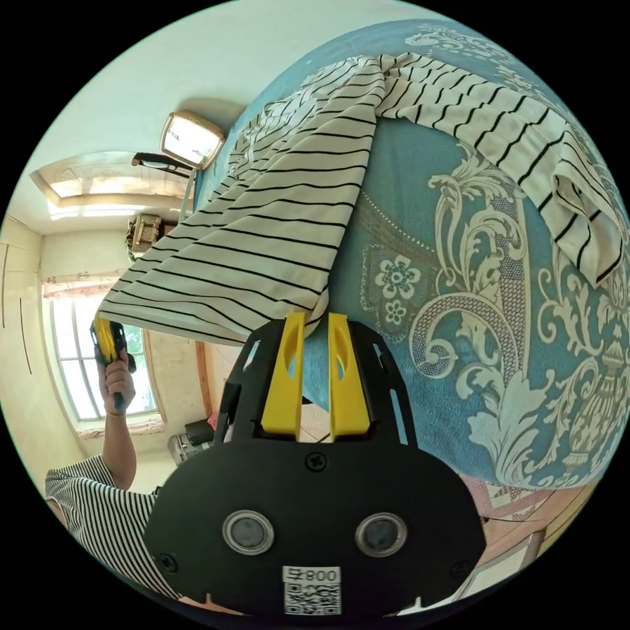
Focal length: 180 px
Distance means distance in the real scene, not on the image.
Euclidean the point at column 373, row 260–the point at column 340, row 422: 149 mm
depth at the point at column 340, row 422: 61 mm
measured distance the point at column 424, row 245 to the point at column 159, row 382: 3899 mm
